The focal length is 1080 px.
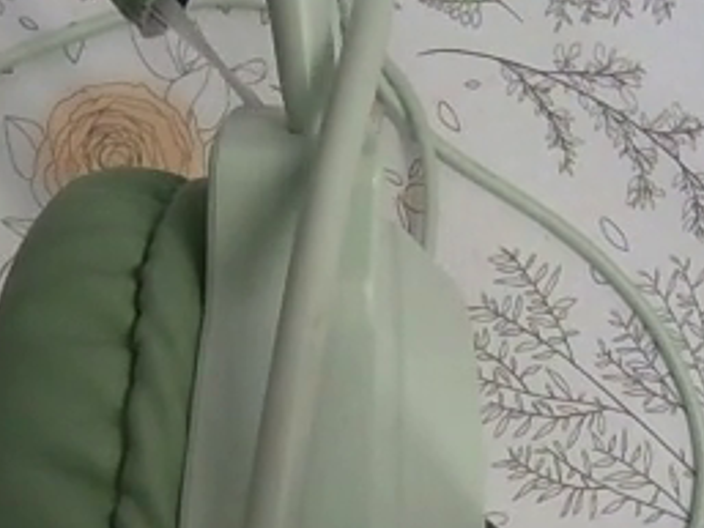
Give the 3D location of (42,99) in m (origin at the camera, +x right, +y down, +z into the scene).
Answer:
(-0.075, -0.040, 0.263)

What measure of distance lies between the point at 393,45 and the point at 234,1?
0.140ft

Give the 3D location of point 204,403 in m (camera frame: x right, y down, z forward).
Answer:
(-0.013, 0.013, 0.095)

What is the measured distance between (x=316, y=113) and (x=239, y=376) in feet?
0.099

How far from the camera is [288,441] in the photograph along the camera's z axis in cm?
9.2

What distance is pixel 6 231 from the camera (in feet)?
0.842

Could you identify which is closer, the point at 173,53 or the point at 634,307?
the point at 173,53

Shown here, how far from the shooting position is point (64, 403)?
0.096 metres

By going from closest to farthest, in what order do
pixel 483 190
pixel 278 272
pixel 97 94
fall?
pixel 278 272 → pixel 97 94 → pixel 483 190

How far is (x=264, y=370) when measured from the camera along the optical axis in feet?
0.318

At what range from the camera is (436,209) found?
28.5 centimetres

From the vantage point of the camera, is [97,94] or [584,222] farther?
[584,222]

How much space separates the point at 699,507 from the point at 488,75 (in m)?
0.132

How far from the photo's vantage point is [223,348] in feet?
0.321

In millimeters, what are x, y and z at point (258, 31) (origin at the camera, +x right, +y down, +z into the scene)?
(-24, -59, 279)

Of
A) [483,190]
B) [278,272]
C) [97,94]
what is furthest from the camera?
[483,190]

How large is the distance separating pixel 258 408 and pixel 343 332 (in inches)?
0.43

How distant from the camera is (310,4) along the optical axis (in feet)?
0.367

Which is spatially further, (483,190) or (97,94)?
(483,190)

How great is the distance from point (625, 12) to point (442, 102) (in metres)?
0.061

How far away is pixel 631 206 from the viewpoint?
30.1 centimetres

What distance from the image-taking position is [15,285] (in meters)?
0.104

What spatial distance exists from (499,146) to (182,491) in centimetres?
21.2
